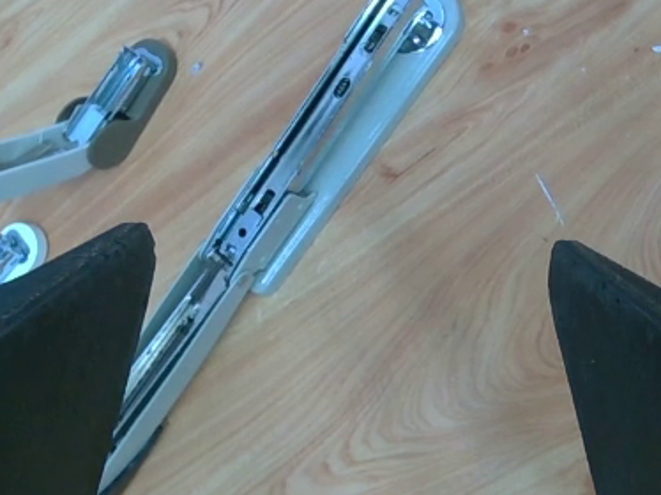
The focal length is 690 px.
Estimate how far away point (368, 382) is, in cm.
28.0
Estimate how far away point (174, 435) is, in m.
0.30
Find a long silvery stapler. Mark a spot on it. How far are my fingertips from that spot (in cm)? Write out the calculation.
Where the fingertips would meet: pixel (346, 248), depth ≈ 14.9 cm
Long silvery stapler: pixel (407, 27), depth ≈ 28.3 cm
Forward = object depth − fingertip depth = 28.3 − 14.9 = 13.4 cm
Right of the fingertips ≈ 2.4 cm
Down from the fingertips ≈ -7.4 cm
Total distance = √(forward² + right² + down²) = √(13.4² + 2.4² + (-7.4)²) = 15.5 cm
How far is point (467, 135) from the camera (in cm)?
28.5
